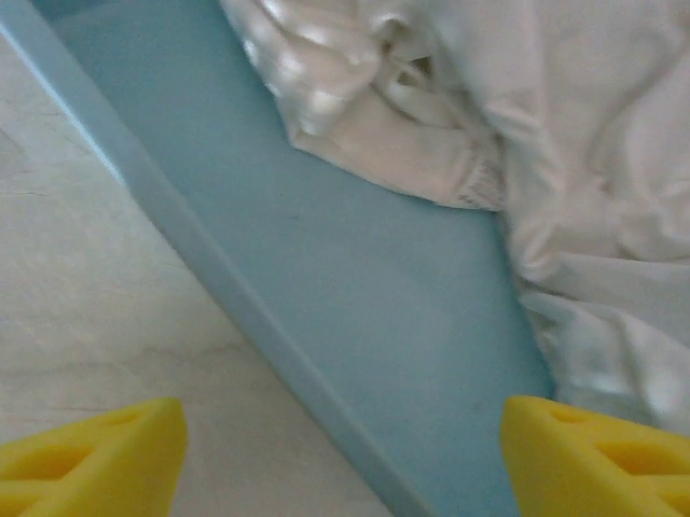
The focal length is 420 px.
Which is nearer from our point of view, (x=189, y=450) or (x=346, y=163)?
(x=189, y=450)

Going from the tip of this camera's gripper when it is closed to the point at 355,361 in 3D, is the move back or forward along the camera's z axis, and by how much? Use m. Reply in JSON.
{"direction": "forward", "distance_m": 0.066}

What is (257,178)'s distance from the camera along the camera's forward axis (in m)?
0.156

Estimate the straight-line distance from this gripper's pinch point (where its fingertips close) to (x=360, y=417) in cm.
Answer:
6.8

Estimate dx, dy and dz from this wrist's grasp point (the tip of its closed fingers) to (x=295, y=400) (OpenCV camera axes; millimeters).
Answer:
(-16, 14, 56)

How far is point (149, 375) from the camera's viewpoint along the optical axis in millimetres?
134

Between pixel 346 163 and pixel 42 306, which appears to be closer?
pixel 42 306

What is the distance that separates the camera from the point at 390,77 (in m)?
0.173

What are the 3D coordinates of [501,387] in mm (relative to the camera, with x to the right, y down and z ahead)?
(70, 55, 181)

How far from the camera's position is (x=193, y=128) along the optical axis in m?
0.151

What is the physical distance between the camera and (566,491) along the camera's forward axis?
0.069 m

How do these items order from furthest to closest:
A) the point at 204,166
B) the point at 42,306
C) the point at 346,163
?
the point at 346,163, the point at 204,166, the point at 42,306

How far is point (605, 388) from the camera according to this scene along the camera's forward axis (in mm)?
147

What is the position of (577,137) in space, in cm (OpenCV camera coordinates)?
(9.3, -4.8, 16.4)

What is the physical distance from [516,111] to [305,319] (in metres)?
0.105

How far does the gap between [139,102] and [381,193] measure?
0.311ft

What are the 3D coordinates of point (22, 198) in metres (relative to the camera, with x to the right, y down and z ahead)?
(-0.098, -0.019, 0.129)

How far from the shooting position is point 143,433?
0.248 feet

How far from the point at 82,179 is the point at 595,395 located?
193mm

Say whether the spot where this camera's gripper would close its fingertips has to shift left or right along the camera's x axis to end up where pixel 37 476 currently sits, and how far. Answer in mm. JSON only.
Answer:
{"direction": "left", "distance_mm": 51}

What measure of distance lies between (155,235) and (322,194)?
6.2 cm

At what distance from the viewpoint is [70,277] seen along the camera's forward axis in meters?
0.131

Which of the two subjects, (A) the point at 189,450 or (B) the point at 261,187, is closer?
(A) the point at 189,450

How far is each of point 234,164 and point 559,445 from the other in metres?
0.130

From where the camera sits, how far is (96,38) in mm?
143

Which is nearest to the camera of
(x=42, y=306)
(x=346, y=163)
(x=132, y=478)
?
(x=132, y=478)

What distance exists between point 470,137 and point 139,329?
0.492 ft
